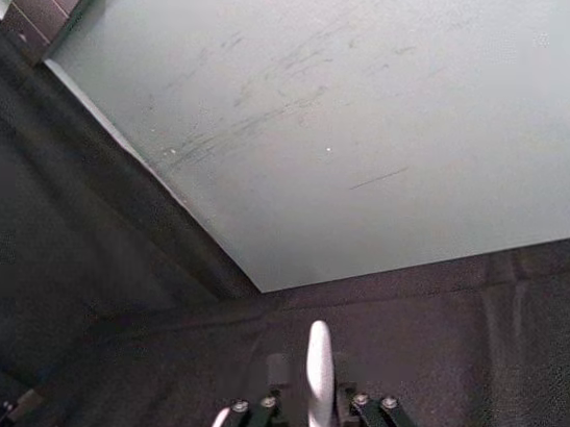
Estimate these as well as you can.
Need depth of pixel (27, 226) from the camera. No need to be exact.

The camera is 33 in from pixel (27, 226).

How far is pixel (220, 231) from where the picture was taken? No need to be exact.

The depth is 40 in.

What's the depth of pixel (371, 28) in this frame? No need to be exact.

23 in from the camera.

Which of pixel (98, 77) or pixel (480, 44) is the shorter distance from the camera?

Pixel (480, 44) is closer.

